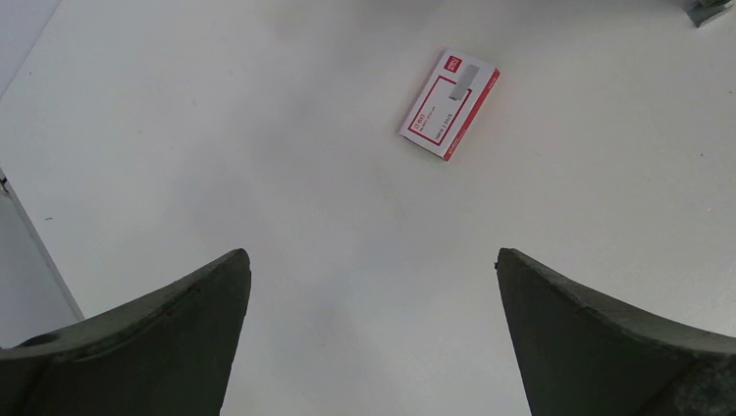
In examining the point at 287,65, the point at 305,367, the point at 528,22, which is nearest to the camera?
the point at 528,22

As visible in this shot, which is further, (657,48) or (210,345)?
(657,48)

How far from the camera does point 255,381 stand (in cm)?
33.7

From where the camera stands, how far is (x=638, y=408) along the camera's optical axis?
0.069m

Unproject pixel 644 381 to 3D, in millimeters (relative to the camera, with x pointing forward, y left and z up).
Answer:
(67, -45, -28)

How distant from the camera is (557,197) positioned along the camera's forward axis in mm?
260

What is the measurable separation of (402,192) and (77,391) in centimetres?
25.1

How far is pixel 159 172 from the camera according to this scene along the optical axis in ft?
1.317

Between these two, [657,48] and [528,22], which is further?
[528,22]

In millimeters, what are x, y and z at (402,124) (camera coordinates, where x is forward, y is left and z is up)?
(307, -25, 61)

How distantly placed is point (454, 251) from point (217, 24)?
297mm

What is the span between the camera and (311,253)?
0.327 meters

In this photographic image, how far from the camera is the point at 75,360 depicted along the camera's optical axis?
2.52 inches

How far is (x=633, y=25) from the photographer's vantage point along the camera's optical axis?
0.252 metres

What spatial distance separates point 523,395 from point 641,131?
17.5cm

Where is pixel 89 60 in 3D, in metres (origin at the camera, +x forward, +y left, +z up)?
(0.457, 0.297, 0.158)

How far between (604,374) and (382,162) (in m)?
0.243

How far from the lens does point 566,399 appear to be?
96mm

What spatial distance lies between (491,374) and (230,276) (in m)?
0.201

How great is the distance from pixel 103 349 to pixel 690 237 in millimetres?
276

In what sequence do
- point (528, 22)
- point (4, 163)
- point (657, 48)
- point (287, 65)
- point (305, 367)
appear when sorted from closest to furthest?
point (657, 48), point (528, 22), point (305, 367), point (287, 65), point (4, 163)

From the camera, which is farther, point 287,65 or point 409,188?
point 287,65

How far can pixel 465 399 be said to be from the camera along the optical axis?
27.1cm
